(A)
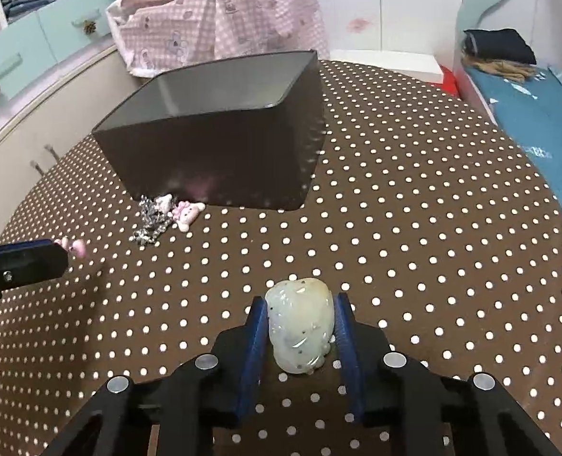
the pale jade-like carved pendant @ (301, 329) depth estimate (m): 0.112
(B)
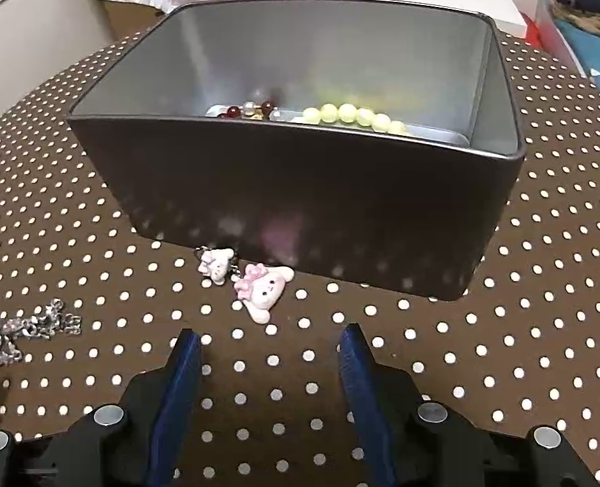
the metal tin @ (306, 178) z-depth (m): 0.108
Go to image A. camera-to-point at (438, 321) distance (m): 0.116
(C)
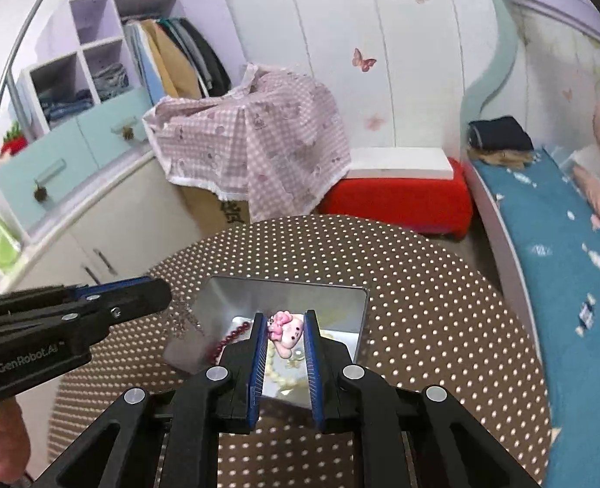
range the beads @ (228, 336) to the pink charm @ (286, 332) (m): 0.155
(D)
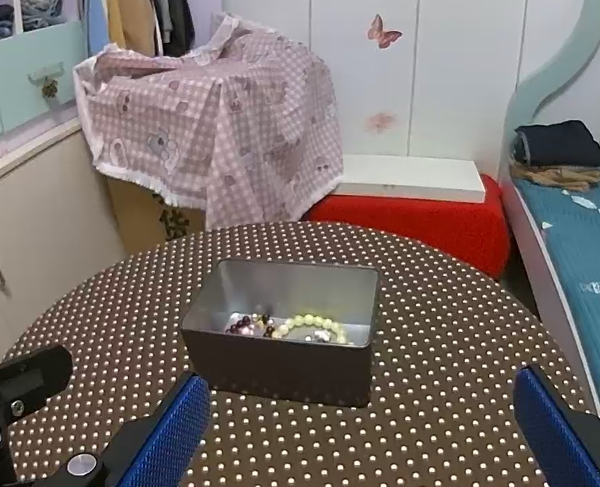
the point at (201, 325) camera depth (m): 0.342
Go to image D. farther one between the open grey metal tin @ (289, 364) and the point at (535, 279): point at (535, 279)
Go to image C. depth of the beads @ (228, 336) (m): 0.257
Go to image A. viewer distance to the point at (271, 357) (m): 0.122
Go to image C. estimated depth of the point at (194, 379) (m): 0.071
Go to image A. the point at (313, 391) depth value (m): 0.109
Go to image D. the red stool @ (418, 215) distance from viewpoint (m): 1.381
